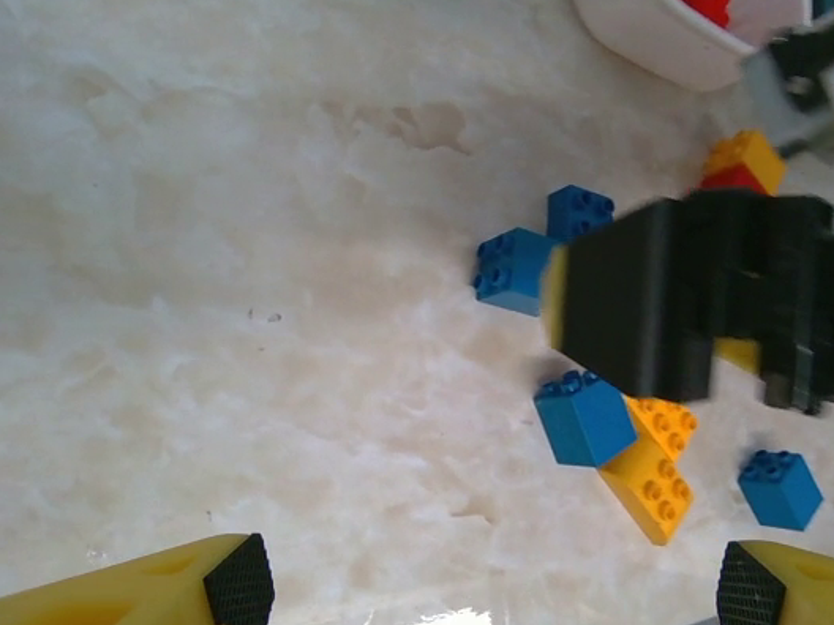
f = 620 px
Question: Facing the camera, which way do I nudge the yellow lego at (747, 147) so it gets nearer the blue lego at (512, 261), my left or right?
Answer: right

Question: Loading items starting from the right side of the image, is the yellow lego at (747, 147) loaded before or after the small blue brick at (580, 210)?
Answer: before

